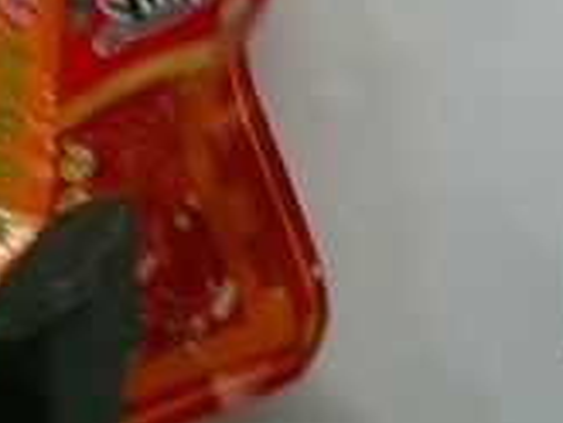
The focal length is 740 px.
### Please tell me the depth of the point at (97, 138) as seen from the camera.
0.17 m

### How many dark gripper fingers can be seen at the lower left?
There is one dark gripper finger in view.

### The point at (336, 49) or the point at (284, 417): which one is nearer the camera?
the point at (284, 417)

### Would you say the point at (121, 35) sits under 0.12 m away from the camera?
no

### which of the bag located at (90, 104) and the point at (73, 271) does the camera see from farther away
the bag located at (90, 104)

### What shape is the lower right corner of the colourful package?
Rounded

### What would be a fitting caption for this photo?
A dark gripper finger hovers over a shiny red and orange package on a pale surface.

